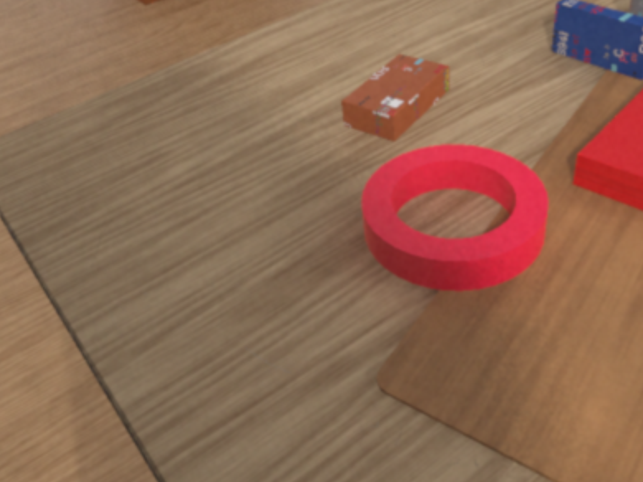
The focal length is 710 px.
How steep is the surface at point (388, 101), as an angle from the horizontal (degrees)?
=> ~0°
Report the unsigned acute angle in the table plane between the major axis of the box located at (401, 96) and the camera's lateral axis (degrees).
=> ~53°
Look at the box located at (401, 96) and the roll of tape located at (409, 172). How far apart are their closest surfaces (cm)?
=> ~5.0 centimeters
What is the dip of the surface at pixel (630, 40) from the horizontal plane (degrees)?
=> ~90°
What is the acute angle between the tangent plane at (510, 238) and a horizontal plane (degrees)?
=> ~1°
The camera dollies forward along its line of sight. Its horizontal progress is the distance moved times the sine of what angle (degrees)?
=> ~48°
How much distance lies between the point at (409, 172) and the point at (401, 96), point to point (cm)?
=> ~9.8 centimeters
